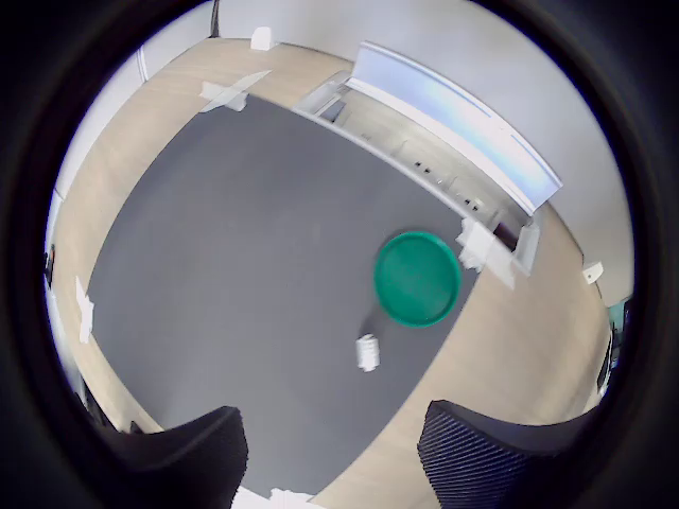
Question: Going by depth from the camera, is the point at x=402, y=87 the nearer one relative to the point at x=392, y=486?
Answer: nope

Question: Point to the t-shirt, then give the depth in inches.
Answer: I can't see the t-shirt here.

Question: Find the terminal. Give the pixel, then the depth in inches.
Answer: x=368, y=353, 9.2 inches

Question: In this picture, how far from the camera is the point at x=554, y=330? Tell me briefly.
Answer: The distance between the lens and the point at x=554, y=330 is 11.1 inches.

